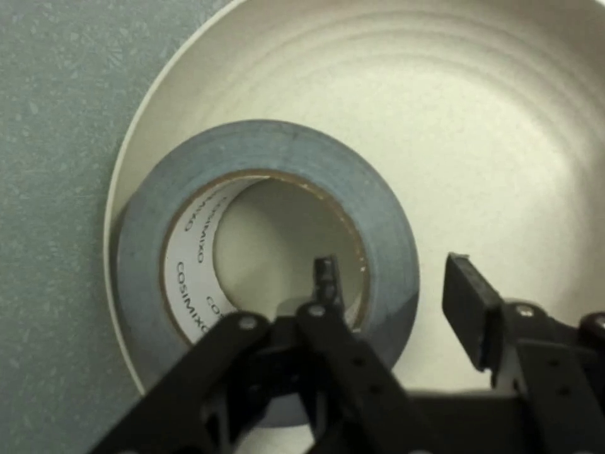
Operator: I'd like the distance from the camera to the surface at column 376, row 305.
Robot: 6 inches
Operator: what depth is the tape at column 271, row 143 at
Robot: 7 inches
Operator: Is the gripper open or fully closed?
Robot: Open
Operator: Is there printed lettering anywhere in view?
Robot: Yes, there is.
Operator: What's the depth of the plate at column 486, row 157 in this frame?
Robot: 8 inches
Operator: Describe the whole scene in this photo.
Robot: A roll of grey tape lies flat in a round cream-coloured dish, which rests on a speckled grey-green surface. Black gripper fingers reach in from the bottom of the view, with one over the roll's opening and another off to its right.
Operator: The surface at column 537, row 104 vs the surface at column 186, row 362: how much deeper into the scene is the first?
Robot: 4 inches
